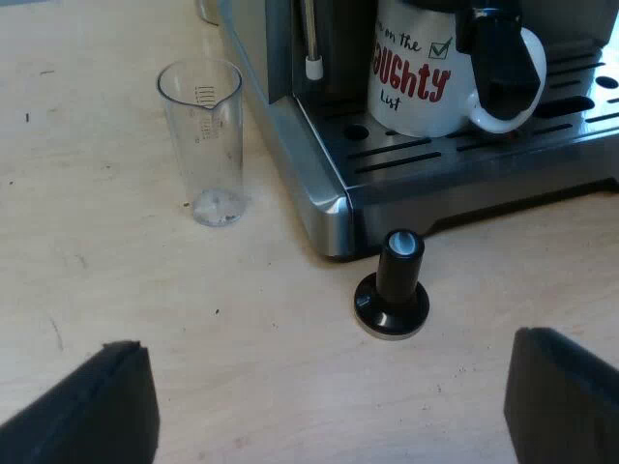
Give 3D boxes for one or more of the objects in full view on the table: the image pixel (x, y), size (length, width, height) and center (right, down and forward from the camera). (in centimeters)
1. black coffee tamper: [391, 303]; [4.7, 3.6, 6.9]; [5.3, 3.4, 36.3] cm

